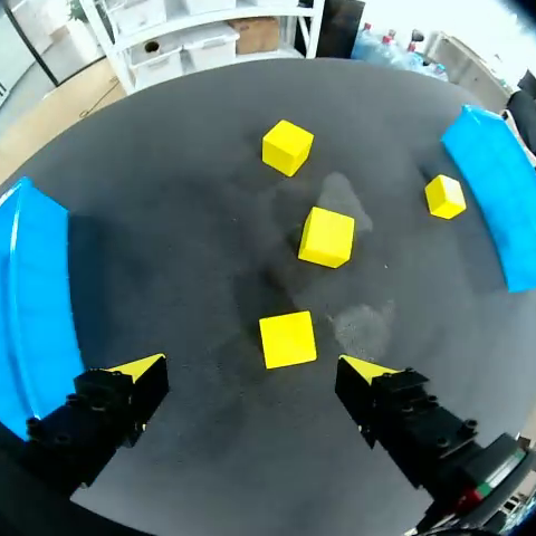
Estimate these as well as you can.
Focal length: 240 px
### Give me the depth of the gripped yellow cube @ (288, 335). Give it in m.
roughly 0.13 m

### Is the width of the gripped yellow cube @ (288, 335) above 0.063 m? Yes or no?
no

